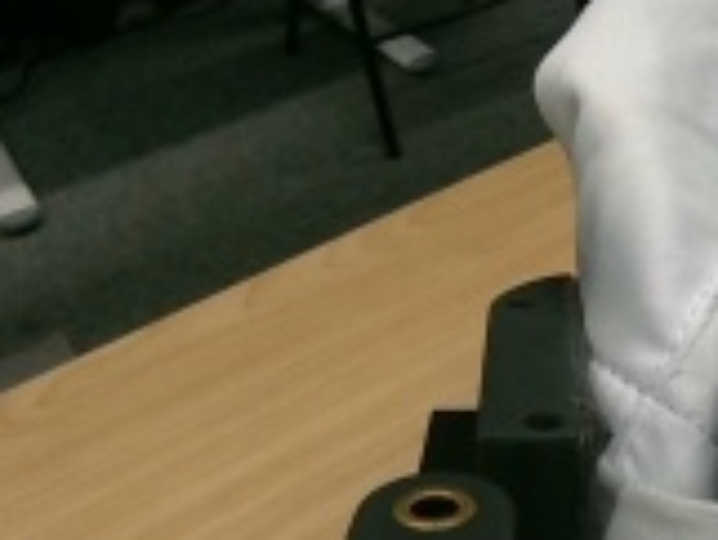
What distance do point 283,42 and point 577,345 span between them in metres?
2.11

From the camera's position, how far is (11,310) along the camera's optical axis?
156.9 cm

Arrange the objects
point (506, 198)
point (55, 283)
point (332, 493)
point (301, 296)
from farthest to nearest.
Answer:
1. point (55, 283)
2. point (506, 198)
3. point (301, 296)
4. point (332, 493)

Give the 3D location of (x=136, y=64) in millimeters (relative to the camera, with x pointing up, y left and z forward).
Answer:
(410, 433, 2132)

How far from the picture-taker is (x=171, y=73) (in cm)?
209.3

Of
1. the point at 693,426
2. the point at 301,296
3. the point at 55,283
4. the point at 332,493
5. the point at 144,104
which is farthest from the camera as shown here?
the point at 144,104

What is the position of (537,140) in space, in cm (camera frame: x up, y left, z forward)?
(23.2, -32.3, 173.8)

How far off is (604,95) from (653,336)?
2.9 cm

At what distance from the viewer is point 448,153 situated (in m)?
1.74

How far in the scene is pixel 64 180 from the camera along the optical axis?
1.83 metres

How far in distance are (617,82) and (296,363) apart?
32.1cm

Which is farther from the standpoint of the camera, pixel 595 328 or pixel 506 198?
pixel 506 198

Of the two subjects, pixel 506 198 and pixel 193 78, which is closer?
pixel 506 198

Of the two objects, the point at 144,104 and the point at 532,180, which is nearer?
the point at 532,180

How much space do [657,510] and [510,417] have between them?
0.055 ft

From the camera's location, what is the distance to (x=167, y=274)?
158.1cm

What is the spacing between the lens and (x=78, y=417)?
412 millimetres

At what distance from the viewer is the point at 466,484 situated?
74mm

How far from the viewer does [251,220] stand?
166.2cm

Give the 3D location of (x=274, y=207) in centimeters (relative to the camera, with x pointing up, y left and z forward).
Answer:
(10.1, 13.0, 168.3)

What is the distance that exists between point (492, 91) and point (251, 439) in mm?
1582

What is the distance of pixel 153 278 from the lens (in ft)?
5.18
